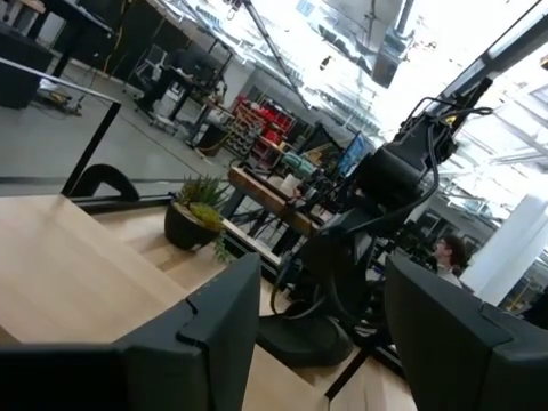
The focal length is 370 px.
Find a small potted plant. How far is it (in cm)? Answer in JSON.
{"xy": [194, 220], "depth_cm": 62.7}
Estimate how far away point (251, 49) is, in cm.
475.5
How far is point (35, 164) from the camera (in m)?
2.666
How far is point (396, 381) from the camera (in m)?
0.710
